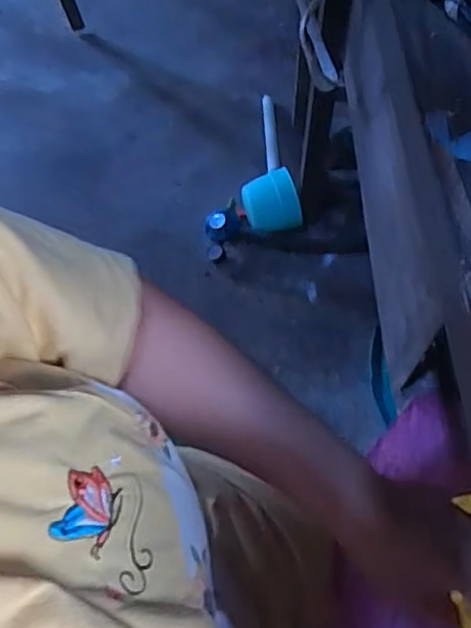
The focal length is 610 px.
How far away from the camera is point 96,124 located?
4.618 ft

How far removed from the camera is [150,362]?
36.9 cm

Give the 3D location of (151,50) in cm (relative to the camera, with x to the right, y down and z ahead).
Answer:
(-21.6, -69.4, 152.4)

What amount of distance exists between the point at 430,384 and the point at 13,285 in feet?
1.446

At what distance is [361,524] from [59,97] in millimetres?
1356

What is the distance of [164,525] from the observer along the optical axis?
299 millimetres

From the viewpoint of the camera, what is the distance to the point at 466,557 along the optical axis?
385 mm

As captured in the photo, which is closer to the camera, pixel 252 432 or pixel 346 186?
pixel 252 432

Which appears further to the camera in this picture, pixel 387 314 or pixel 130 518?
pixel 387 314

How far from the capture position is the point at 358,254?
1.238 metres

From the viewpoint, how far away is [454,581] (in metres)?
0.393

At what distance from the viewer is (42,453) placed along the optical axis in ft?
0.824

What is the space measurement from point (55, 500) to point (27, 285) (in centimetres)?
9.7

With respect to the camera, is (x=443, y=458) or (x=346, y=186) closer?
(x=443, y=458)

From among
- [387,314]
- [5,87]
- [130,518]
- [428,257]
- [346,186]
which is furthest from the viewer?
[5,87]

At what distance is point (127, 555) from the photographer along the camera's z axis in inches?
10.88

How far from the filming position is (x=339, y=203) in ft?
4.209

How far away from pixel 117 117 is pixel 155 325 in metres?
1.168

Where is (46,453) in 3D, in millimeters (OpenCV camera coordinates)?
(-71, 50, 252)

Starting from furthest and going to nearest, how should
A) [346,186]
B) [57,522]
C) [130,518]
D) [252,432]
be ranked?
[346,186], [252,432], [130,518], [57,522]

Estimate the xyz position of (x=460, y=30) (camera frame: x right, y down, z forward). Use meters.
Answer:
(0.174, -0.220, 0.428)

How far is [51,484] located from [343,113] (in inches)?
51.61

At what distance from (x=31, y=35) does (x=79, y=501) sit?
1.554 meters
